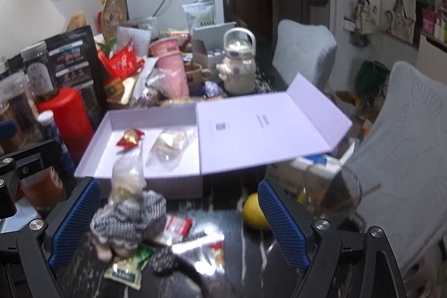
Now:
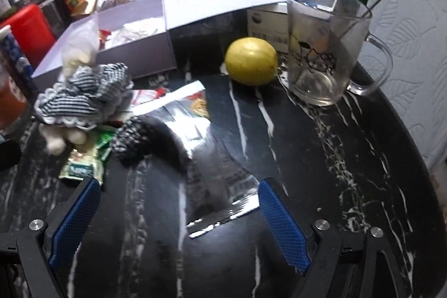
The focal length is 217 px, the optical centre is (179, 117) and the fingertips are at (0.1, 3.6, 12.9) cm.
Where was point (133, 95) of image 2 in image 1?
[166, 220]
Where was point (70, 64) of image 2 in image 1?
[119, 193]
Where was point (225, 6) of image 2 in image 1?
[251, 155]
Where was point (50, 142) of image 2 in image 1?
[101, 253]
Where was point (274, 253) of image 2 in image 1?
out of view
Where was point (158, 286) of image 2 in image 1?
out of view
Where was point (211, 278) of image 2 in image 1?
out of view
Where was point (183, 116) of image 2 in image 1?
[208, 265]
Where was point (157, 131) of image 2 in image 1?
[186, 265]
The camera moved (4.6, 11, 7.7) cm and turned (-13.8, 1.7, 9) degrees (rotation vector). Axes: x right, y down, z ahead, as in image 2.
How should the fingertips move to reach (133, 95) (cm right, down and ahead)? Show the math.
Match in image 1: (166, 220)
Lens distortion: too large to triangulate
Depth by eye: about 26.1 cm
Right of the camera = (x - centre x) * depth / focal length = (133 - 179) * 26.1 / 217 = -5.5 cm
Down from the camera = (y - centre y) * depth / focal length = (95 - 117) * 26.1 / 217 = -2.6 cm
Offset = (right, down, depth) - fingertips = (-5.5, -2.6, 26.1) - (0.1, 3.6, 12.9) = (-5.6, -6.2, 13.2) cm
Between the fingers? no
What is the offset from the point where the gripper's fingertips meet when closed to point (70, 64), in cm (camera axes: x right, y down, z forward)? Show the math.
Match in image 1: (119, 193)
Lens distortion: too large to triangulate
Depth by eye: about 22.3 cm
Right of the camera: about -12.6 cm
Down from the camera: about -6.1 cm
Offset = (right, down, depth) - fingertips = (-12.6, -6.1, 22.3) - (0.1, 3.6, 12.9) = (-12.7, -9.7, 9.4) cm
Between the fingers? no
